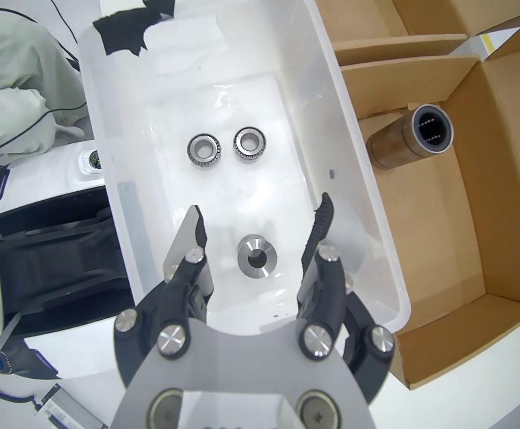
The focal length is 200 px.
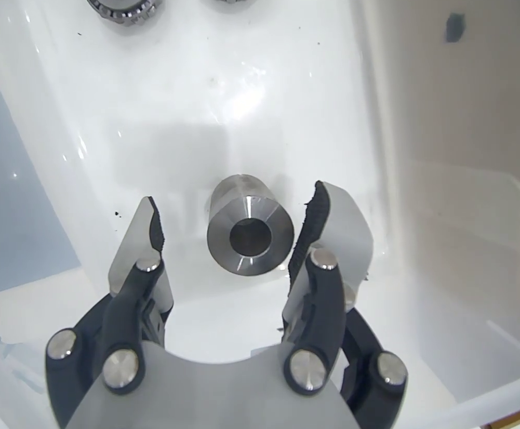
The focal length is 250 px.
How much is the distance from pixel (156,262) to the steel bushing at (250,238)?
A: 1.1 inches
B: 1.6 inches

B: 1.6 inches

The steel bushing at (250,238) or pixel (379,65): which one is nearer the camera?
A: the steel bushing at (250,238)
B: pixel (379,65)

A: the steel bushing at (250,238)

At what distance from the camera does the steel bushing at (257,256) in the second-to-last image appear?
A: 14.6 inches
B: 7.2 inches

B: 7.2 inches

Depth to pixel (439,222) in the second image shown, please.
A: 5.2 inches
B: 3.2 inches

A: 5.2 inches

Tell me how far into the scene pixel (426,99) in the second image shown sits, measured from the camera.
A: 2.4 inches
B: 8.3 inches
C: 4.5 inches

C: 4.5 inches

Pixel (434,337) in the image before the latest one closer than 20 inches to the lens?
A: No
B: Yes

B: Yes

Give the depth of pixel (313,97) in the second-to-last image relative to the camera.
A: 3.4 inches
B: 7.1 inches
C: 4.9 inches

B: 7.1 inches

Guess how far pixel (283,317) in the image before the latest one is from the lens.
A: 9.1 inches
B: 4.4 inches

A: 9.1 inches

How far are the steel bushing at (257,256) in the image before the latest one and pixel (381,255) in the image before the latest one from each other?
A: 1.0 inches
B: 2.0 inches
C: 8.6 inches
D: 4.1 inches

D: 4.1 inches

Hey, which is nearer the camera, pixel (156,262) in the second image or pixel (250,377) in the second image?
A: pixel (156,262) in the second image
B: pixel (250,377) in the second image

B: pixel (250,377) in the second image

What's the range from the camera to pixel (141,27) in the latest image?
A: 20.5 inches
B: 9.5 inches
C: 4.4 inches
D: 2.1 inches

C: 4.4 inches

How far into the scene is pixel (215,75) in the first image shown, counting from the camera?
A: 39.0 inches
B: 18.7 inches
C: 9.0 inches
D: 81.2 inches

C: 9.0 inches

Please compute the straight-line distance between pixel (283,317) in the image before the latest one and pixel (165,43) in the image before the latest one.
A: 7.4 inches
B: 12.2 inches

B: 12.2 inches

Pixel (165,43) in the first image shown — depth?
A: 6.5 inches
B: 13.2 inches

A: 6.5 inches

